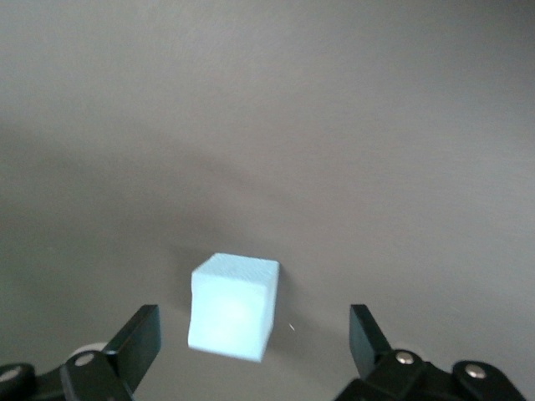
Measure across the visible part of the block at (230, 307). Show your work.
Physical size ≈ 8.2 cm
Endpoints: (225, 355), (237, 256)
Size in the image = sqrt((237 - 225)^2 + (355 - 256)^2) = 100 px
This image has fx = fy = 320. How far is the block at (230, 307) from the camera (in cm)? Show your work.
Distance = focal length * physical size / size in the image = 320 * 8.2 / 100 = 26.2 cm
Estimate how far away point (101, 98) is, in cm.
30.3
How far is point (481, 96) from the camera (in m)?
0.254
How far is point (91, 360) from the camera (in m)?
0.107
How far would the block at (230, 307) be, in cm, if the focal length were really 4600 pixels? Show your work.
Distance = focal length * physical size / size in the image = 4600 * 8.2 / 100 = 377.2 cm
